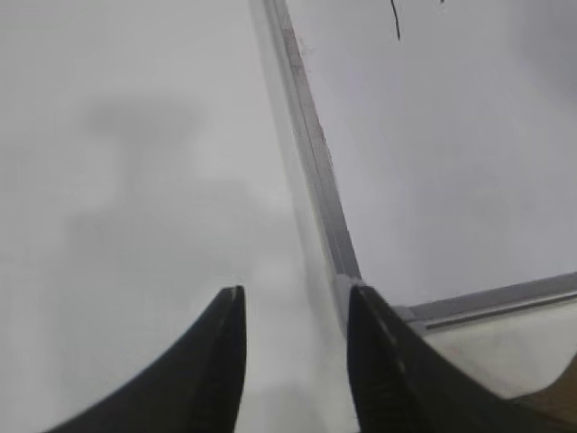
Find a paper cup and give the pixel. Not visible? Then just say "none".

none

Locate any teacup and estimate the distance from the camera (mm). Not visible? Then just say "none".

none

